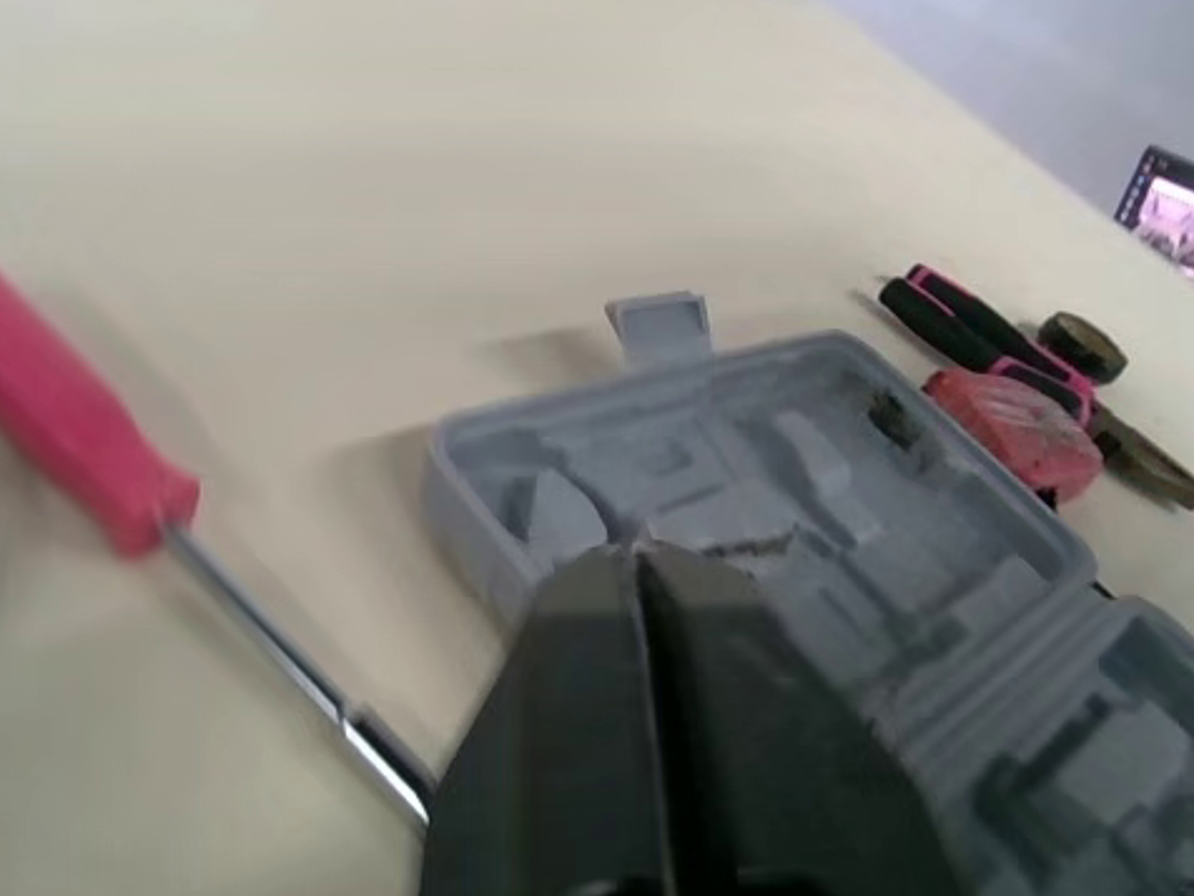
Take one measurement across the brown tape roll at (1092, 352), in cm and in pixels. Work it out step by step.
Real span ≈ 4.0 cm
Opposite edges: (1046, 319), (1121, 373)
Apparent span = √((1121 - 1046)² + (373 - 319)²) = 92 px
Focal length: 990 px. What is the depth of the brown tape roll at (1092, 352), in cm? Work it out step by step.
Distance = focal length × real span / apparent span = 990 × 4.0 / 92 = 43.0 cm
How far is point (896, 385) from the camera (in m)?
0.335
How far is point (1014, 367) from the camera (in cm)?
40.0
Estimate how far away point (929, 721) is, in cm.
22.1
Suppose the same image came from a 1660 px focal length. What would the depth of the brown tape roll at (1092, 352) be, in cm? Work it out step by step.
Distance = focal length × real span / apparent span = 1660 × 4.0 / 92 = 72.2 cm
